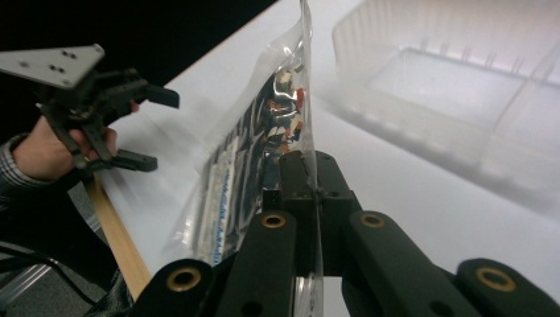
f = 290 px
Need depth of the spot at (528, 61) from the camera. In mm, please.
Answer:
about 290 mm
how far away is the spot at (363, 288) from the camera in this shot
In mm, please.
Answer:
about 64 mm
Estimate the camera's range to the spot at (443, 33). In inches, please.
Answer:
about 13.2 in
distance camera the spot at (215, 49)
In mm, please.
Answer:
about 519 mm
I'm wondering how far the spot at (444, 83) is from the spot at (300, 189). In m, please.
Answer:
about 0.315 m
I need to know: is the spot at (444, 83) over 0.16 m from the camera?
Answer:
yep
